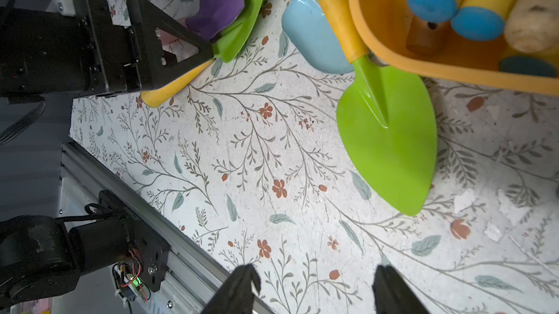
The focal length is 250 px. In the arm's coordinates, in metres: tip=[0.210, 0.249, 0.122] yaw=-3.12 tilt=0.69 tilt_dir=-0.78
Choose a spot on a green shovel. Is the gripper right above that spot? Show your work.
Green shovel: at (385, 109)
Where the gripper would land: (391, 208)
Error right in the image ~ -0.004 m
Error up in the image ~ 0.072 m
Image right, in the arm's axes = (cos(yaw), sin(yaw)) = (cos(-3.12), sin(-3.12)) = (-1.000, -0.022)
Image up, in the arm's axes = (-sin(yaw), cos(yaw)) = (0.022, -1.000)
Move = error right * image right + error up * image up = -0.004 * (-1.000, -0.022) + 0.072 * (0.022, -1.000) = (0.006, -0.072) m
Target = tip + move = (0.210, 0.249) + (0.006, -0.072) = (0.216, 0.177) m
Distance to move = sqrt(0.006**2 + (-0.072)**2) = 0.072 m
Lined up (within 0.02 m)? 0.072 >= 0.02, so no
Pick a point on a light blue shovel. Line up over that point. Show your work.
Light blue shovel: at (306, 26)
Where the gripper would land: (391, 208)
Error right in the image ~ -0.074 m
Error up in the image ~ 0.146 m
Image right, in the arm's axes = (cos(yaw), sin(yaw)) = (cos(-3.12), sin(-3.12)) = (-1.000, -0.022)
Image up, in the arm's axes = (-sin(yaw), cos(yaw)) = (0.022, -1.000)
Move = error right * image right + error up * image up = -0.074 * (-1.000, -0.022) + 0.146 * (0.022, -1.000) = (0.077, -0.144) m
Target = tip + move = (0.210, 0.249) + (0.077, -0.144) = (0.287, 0.105) m
Distance to move = sqrt(0.077**2 + (-0.144)**2) = 0.163 m
Lined up before the move (within 0.02 m)? 0.163 >= 0.02, so no
